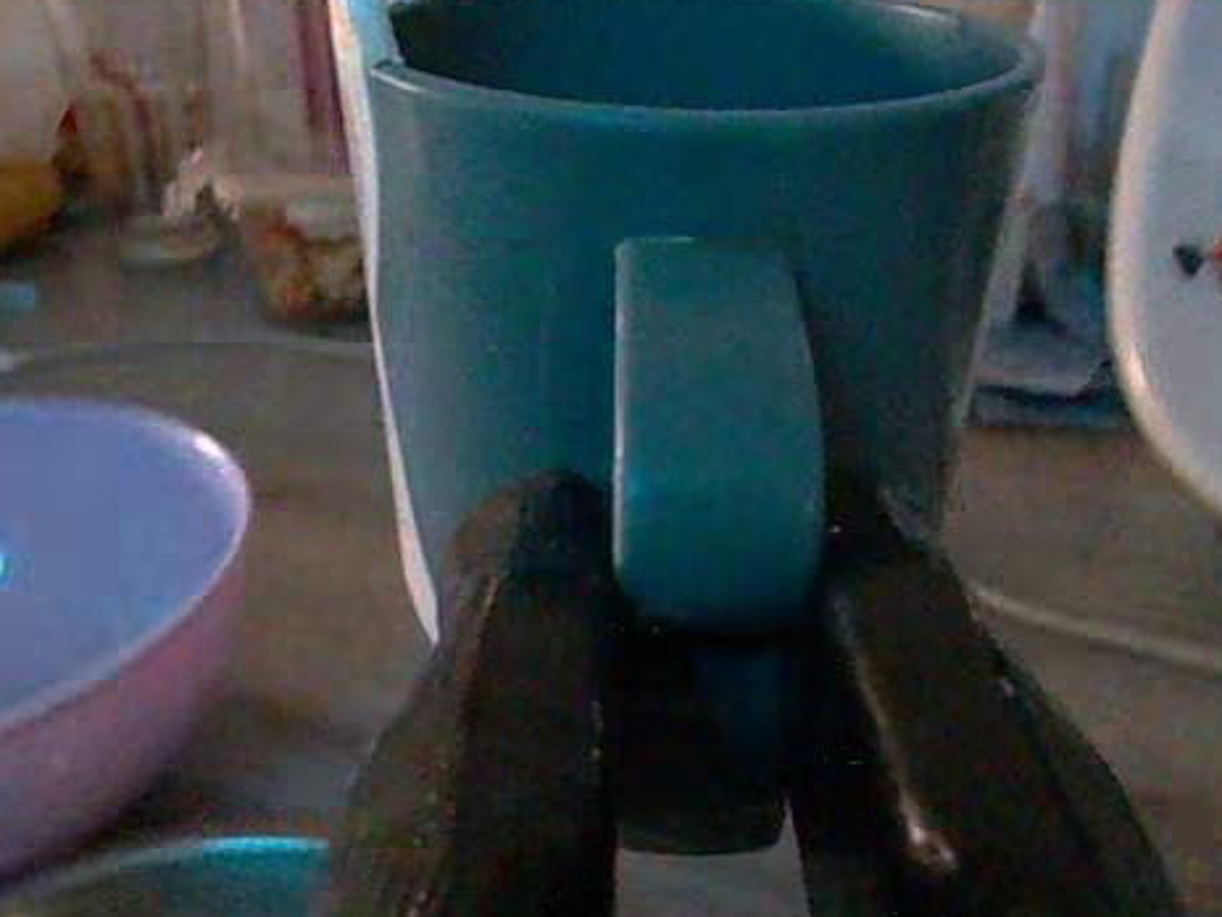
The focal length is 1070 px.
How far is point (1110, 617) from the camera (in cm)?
30.9
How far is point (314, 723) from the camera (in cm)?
26.7
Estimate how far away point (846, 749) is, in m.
0.069
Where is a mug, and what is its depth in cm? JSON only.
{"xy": [680, 220], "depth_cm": 9.0}
